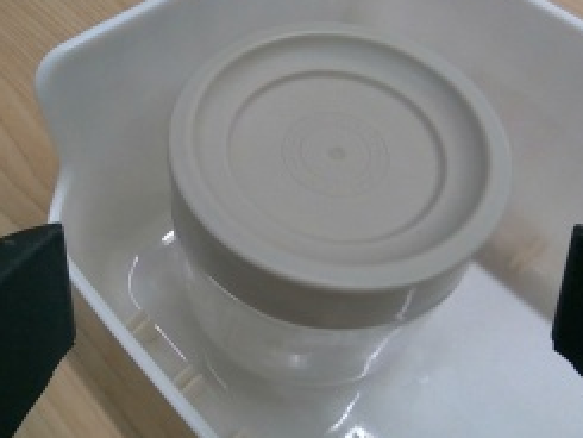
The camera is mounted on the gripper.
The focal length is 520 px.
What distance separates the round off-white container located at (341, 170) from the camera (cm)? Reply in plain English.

In camera coordinates, the round off-white container located at (341, 170) has a depth of 12.1cm.

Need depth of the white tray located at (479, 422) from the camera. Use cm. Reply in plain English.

The distance from the camera to the white tray located at (479, 422) is 17.1cm.

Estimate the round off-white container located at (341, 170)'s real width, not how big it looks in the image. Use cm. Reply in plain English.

Edge to edge, the round off-white container located at (341, 170) spans 7.1cm.

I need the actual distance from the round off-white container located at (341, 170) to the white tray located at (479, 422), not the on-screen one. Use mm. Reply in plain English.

Measured point to point, the round off-white container located at (341, 170) and the white tray located at (479, 422) are 108mm apart.

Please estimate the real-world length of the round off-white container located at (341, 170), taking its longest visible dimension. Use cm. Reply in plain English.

The estimated length of the round off-white container located at (341, 170) is 11.2cm.

